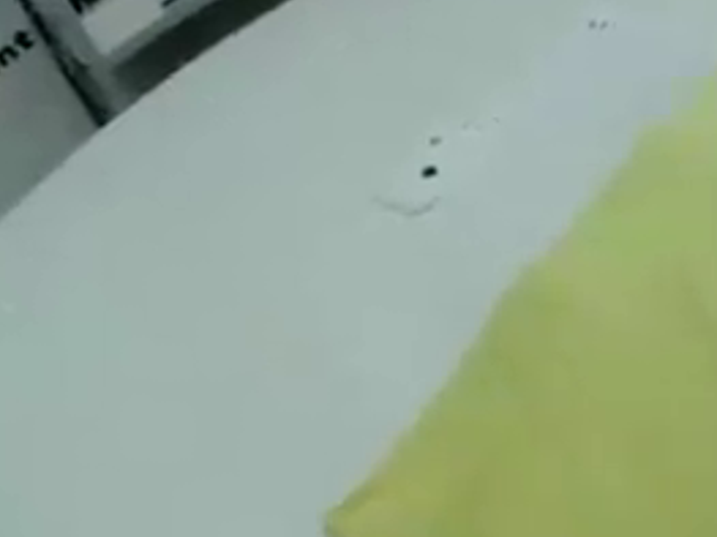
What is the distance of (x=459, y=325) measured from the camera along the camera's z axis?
250 millimetres

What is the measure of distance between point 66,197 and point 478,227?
0.513 m

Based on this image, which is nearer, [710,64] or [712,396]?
[712,396]

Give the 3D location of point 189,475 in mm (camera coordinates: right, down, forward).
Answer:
(-80, 93, 247)

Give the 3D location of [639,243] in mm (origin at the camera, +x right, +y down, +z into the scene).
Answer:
(123, -13, 234)

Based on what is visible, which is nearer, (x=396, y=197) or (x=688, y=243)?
(x=688, y=243)

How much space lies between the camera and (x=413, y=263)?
11.42 inches

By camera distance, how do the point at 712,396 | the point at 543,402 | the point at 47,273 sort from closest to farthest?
1. the point at 712,396
2. the point at 543,402
3. the point at 47,273

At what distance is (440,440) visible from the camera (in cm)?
20.7

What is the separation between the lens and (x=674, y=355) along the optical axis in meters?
0.190

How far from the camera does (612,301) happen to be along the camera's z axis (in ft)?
0.719

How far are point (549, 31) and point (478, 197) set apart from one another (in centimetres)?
22.9

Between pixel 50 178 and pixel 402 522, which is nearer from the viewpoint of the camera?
pixel 402 522

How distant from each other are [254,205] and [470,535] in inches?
11.04

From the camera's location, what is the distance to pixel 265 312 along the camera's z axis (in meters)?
0.309

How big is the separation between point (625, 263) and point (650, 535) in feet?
0.397

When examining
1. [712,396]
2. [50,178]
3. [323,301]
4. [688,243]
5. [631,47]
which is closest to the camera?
[712,396]

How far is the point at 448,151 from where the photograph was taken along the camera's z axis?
0.354 metres

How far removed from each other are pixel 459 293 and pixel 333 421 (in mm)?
82

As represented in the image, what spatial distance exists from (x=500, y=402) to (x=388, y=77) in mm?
341

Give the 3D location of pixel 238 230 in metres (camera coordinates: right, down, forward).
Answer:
(-0.080, -0.026, 0.383)

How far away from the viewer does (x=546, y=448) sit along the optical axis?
18.6 cm

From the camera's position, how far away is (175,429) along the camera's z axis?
27.2 centimetres
